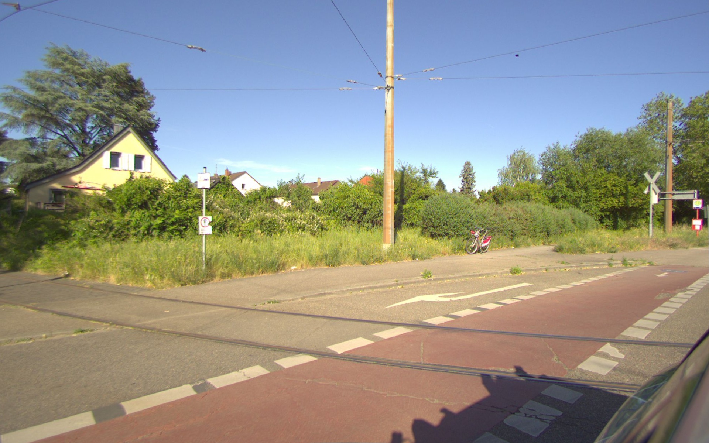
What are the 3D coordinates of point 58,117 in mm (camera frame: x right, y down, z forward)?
(-26236, -8626, 33062)

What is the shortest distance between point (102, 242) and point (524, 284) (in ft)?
39.7

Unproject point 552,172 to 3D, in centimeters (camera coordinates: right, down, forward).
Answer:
(2016, -426, 3644)

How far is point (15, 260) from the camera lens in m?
10.4

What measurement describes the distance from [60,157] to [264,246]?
3759 cm

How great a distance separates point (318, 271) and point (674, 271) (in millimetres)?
11692

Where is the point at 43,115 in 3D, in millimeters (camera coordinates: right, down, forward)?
(-26987, -8625, 32343)

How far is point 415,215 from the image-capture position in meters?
20.8

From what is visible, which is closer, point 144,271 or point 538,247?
point 144,271

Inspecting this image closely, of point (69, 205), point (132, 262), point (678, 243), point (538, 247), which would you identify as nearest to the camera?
point (132, 262)

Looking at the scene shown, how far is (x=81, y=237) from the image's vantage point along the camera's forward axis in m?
11.1

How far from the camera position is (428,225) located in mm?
16661

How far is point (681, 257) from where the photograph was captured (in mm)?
15980

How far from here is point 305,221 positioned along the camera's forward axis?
1529 cm

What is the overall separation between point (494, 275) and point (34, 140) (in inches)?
1693

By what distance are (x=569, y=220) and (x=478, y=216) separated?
33.0 feet

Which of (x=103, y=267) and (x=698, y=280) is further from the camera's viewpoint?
(x=698, y=280)

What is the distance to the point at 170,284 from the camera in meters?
8.04

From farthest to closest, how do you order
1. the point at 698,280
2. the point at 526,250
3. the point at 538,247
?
1. the point at 538,247
2. the point at 526,250
3. the point at 698,280

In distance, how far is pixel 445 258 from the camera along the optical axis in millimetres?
13187

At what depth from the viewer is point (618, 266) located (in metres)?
13.5

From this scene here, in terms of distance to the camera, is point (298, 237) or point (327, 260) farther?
point (298, 237)

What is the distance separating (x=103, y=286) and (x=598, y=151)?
3913 cm
